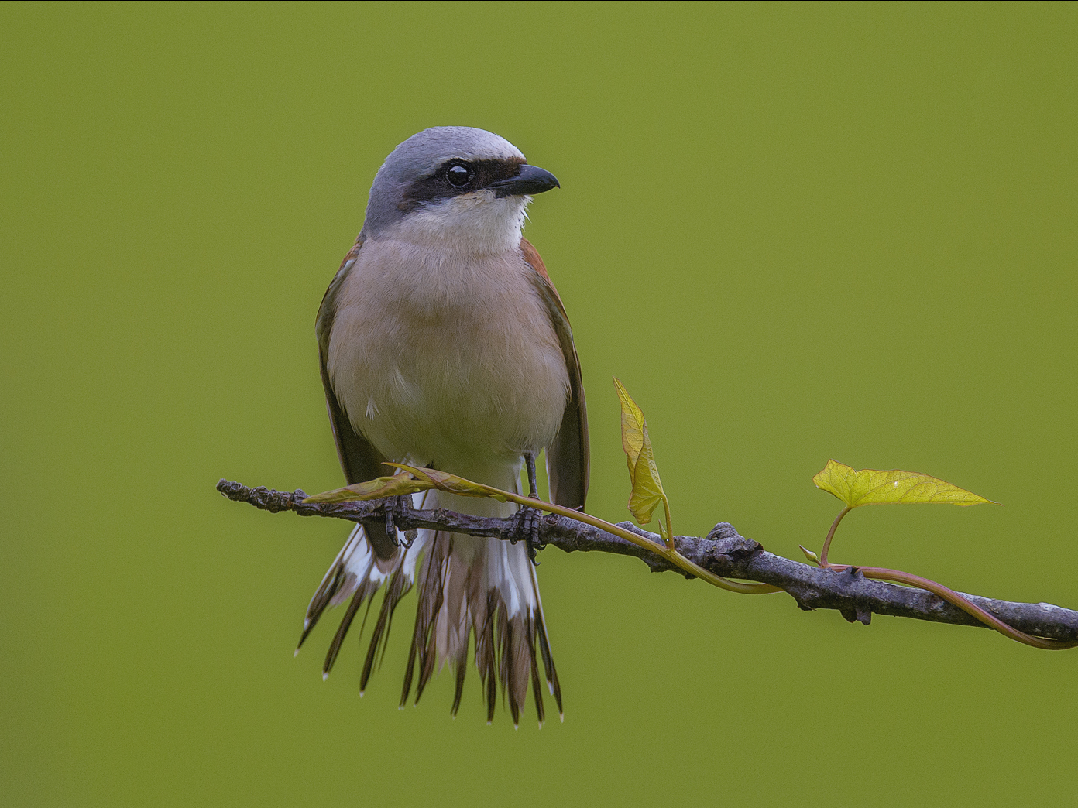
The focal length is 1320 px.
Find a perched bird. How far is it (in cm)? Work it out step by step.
Pixel: (451, 404)
Edge pixels: (445, 128), (455, 710)
Size in the image = √((455 - 445)² + (710 - 128)²) = 582 px
Physical size ≈ 14.8 cm
Depth = focal length × physical size / size in the image = 1320 × 14.8 / 582 = 33.6 cm
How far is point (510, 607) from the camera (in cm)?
35.2
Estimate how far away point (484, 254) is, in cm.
33.1
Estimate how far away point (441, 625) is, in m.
0.353
